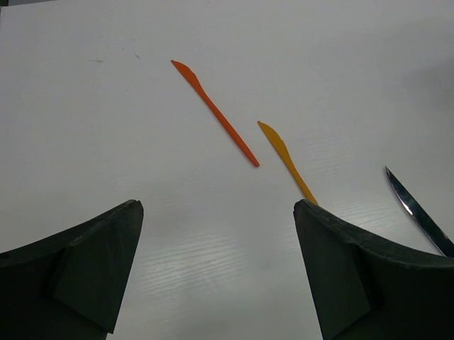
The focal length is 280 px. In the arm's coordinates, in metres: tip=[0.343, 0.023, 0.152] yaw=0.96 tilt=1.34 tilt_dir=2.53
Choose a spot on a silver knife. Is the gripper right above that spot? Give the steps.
Silver knife: pixel (420, 216)
Where the gripper would land: (223, 250)
Error right in the picture ≈ 0.209 m
Error up in the picture ≈ 0.033 m
Picture right, in the arm's axes = (cos(yaw), sin(yaw)) = (cos(0.96), sin(0.96)) = (0.574, 0.819)
Picture up, in the arm's axes = (-sin(yaw), cos(yaw)) = (-0.819, 0.574)
Move = error right × picture right + error up × picture up = 0.209 × (0.574, 0.819) + 0.033 × (-0.819, 0.574) = (0.093, 0.190) m
New position = tip + move = (0.343, 0.023) + (0.093, 0.190) = (0.436, 0.213) m
Distance to move = √(0.093² + 0.190²) = 0.212 m
Lined up (within 0.02 m)? 0.212 ≥ 0.02, so no
